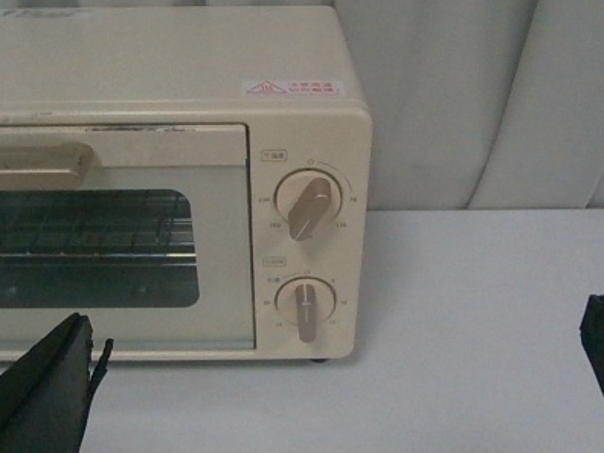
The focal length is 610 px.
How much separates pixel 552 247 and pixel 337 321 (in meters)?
0.265

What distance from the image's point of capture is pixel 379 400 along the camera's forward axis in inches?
15.99

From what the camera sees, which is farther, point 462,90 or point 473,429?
point 462,90

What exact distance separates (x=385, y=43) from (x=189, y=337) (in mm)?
273

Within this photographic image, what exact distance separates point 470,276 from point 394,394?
145 millimetres

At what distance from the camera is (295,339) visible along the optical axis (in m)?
0.383

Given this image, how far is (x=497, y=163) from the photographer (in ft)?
1.798

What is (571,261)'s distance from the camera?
0.534 metres

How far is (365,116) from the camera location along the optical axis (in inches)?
11.74

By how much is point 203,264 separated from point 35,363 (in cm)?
26.7

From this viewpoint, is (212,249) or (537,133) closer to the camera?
(212,249)

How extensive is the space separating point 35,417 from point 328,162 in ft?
0.795

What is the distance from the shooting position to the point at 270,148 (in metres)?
0.305

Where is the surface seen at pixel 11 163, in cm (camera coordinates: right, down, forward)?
(-13.7, -2.9, 27.7)

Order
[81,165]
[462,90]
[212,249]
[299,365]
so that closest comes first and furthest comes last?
[81,165]
[212,249]
[299,365]
[462,90]

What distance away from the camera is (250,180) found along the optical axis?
31.5 cm

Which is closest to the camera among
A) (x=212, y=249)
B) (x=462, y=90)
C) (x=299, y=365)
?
(x=212, y=249)

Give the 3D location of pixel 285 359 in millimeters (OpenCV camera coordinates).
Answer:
(-12, 91, 430)

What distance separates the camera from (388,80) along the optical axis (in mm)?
501

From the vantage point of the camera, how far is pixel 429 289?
1.631 ft

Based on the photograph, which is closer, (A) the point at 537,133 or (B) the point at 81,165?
(B) the point at 81,165

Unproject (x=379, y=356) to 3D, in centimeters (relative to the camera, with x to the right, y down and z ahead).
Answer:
(5.3, 9.0, 43.6)

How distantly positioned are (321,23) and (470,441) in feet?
0.943
